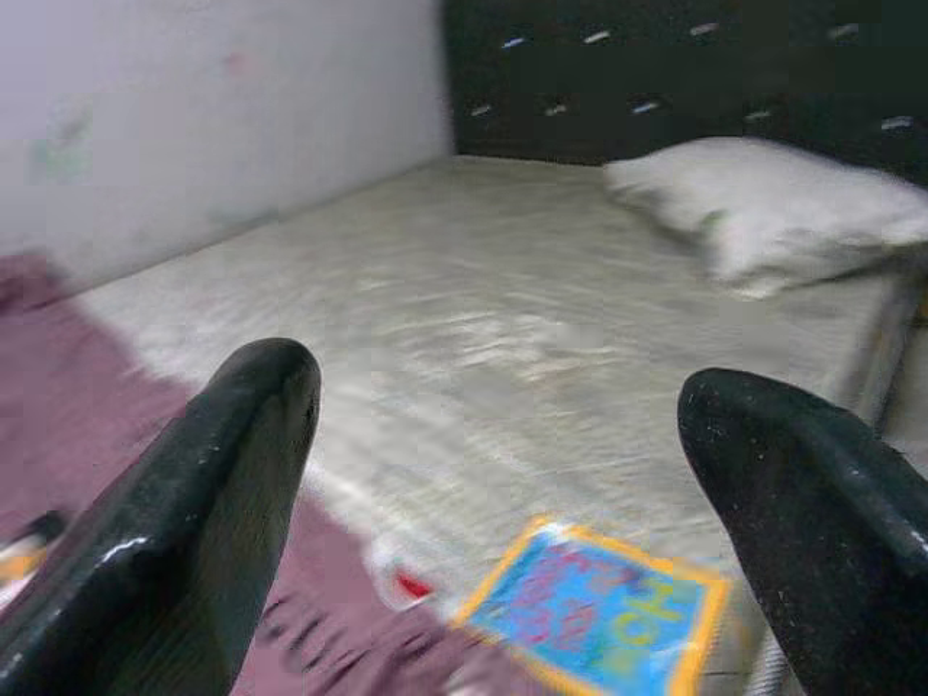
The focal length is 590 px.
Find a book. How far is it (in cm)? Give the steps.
Location: (593, 608)
Opposite edges: (483, 581), (710, 656)
Apparent span = √((710 − 483)² + (656 − 581)²) = 239 px
Actual span ≈ 19.1 cm
Distance from the camera = focal length × actual span ÷ apparent span = 590 × 19.1 ÷ 239 = 47.2 cm
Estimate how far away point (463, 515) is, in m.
0.603
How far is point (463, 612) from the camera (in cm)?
49.8
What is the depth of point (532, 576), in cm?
52.4
